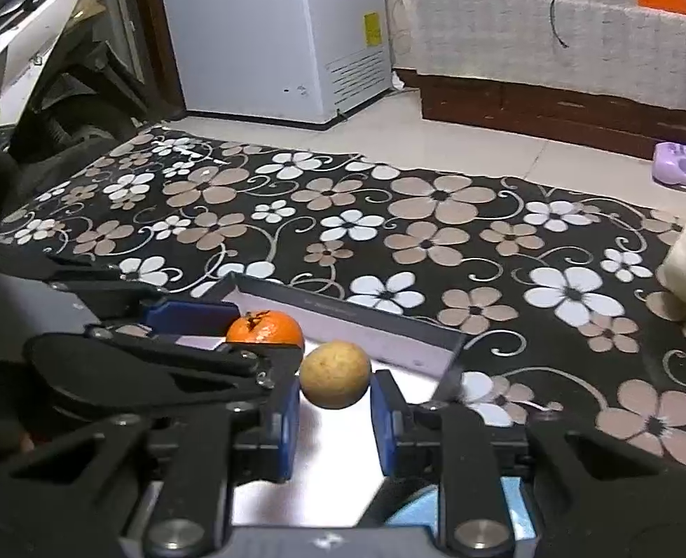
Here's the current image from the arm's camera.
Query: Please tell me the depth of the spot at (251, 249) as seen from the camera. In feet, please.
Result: 1.5 ft
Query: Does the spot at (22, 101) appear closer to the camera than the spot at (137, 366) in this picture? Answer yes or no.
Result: no
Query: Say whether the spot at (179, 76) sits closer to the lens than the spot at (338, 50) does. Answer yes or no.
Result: no
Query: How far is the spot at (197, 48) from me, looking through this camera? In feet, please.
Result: 6.7 ft
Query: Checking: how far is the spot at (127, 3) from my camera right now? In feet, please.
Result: 6.5 ft
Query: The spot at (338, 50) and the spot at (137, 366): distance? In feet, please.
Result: 6.4 ft
